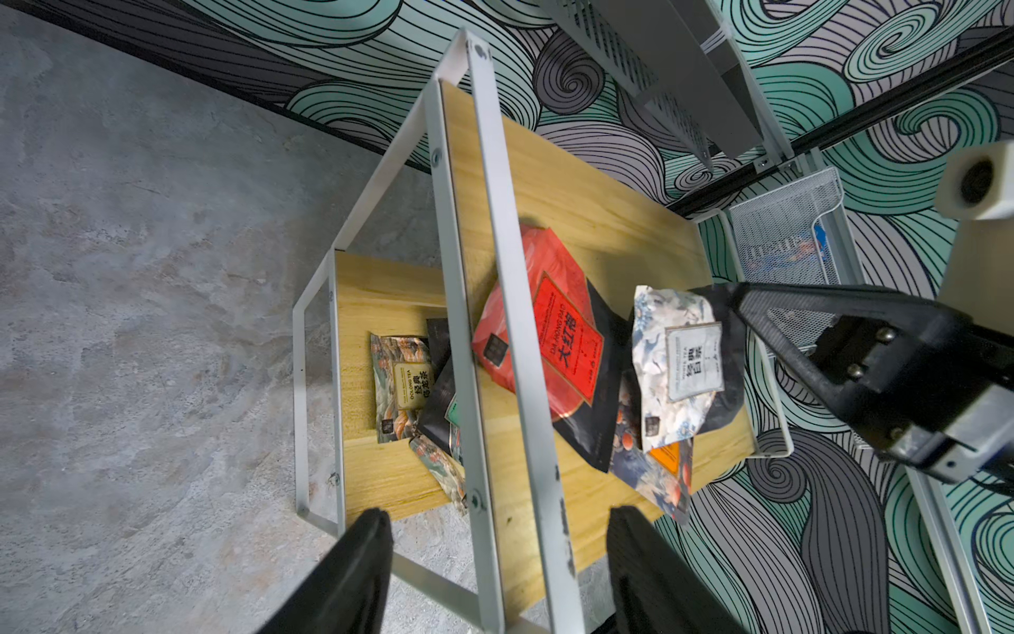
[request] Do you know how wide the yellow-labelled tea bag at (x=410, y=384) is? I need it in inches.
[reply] around 1.8 inches
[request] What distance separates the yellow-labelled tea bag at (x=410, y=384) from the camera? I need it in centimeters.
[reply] around 29.1 centimeters
